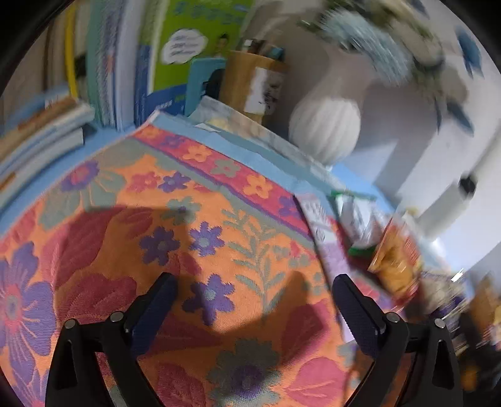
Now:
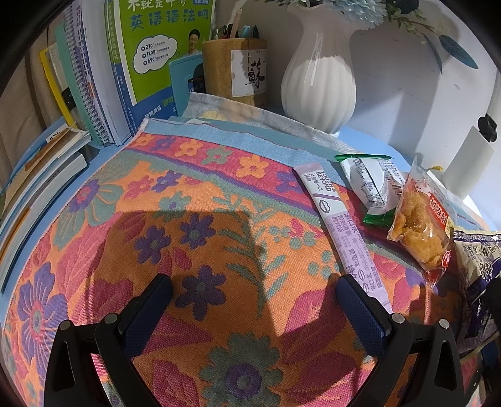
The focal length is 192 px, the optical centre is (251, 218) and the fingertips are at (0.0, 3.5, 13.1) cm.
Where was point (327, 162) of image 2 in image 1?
[323, 195]
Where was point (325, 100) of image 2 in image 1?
[331, 136]
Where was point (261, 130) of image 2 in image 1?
[266, 151]
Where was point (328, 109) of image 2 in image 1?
[331, 145]
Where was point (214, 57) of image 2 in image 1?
[239, 69]
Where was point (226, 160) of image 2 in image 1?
[234, 174]
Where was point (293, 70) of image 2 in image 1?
[310, 102]
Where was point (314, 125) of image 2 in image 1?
[315, 157]
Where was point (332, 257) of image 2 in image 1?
[321, 278]
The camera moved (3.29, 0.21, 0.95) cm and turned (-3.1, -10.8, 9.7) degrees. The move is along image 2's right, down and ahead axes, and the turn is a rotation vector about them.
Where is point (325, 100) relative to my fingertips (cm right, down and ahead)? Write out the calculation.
Match in image 1: (331, 136)
Lens distortion: too large to triangulate
Depth ≈ 16.1 cm
Right of the camera ≈ 7.7 cm
Down from the camera ≈ -12.4 cm
Offset = (right, down, depth) − fingertips = (7.7, -12.4, 16.1) − (0.0, 3.5, 13.1) = (7.7, -15.9, 3.0) cm
Would closing now pinch that exact spot? no
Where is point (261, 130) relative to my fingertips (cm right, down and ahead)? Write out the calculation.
Match in image 1: (266, 151)
Lens distortion: small
With the camera's turn undone = (266, 151) rotated by (3.1, 10.8, -9.7) degrees = (291, 132)
Disparity in x = 291 − 261 = 30 px
Pixels from centre = 291 − 251 = 40 px
Depth = (focal length × move right − pixels from centre × move ahead) / disparity = (192 × 3.29 − 40 × 0.95) / 30 = (631.68 − 38) / 30 = 593.68 / 30 = 19.8 cm
Right of the camera ≈ 1.1 cm
Down from the camera ≈ -9.9 cm
Offset = (right, down, depth) − fingertips = (1.1, -9.9, 19.8) − (0.0, 3.5, 13.1) = (1.1, -13.4, 6.7) cm
Would closing now pinch that exact spot? no
